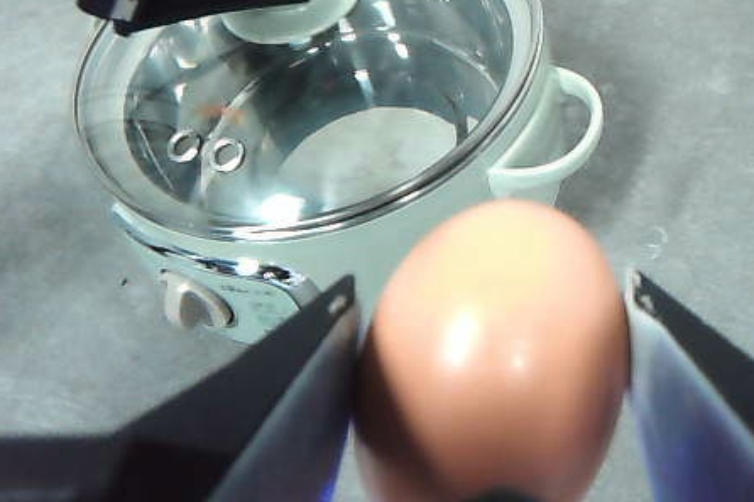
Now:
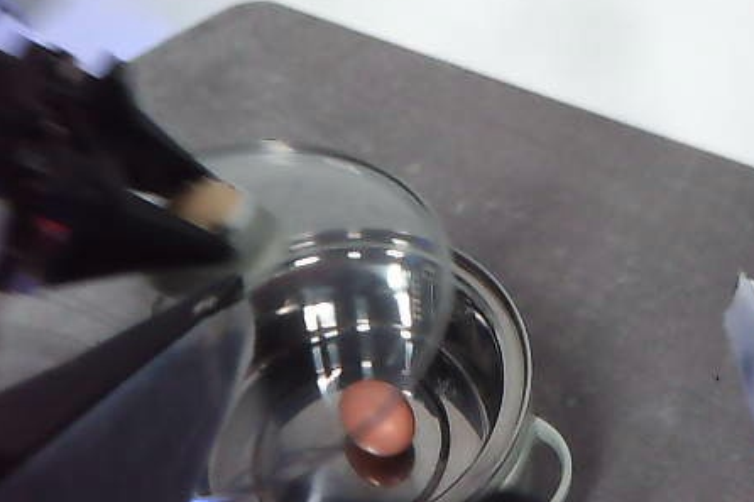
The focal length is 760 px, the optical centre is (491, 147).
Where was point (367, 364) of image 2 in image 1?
[363, 74]
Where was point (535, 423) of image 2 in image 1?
[556, 72]
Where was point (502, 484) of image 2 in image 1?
[522, 132]
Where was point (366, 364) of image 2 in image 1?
[361, 74]
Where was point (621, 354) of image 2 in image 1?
[659, 33]
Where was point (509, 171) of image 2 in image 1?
out of view
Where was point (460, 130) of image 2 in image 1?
out of view
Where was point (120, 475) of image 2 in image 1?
on the gripper
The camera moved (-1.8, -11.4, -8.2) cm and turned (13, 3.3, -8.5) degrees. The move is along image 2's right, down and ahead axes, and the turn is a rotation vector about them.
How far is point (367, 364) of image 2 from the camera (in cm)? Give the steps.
Same point in image 1: (363, 74)
Lens distortion: small
Without the rotation = (363, 74) rotated by (-13, -3.3, 8.5) degrees = (317, 225)
Disparity in y = 225 - 364 = -139 px
Pixels from centre = 225 - 147 = 78 px
Depth = (focal length * move down - pixels from centre * move ahead) / disparity = (760 * (-11.4) - 78 * (-8.2)) / (-139) = (-8664 - (-639.6)) / (-139) = -8024.4 / (-139) = 57.7 cm
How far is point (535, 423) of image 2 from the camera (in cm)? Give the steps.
Same point in image 1: (556, 72)
Lens distortion: small
Without the rotation = (556, 72) rotated by (-13, -3.3, 8.5) degrees = (510, 252)
Disparity in y = 252 - 423 = -171 px
Pixels from centre = 252 - 147 = 105 px
Depth = (focal length * move down - pixels from centre * move ahead) / disparity = (760 * (-11.4) - 105 * (-8.2)) / (-171) = (-8664 - (-861)) / (-171) = -7803 / (-171) = 45.6 cm
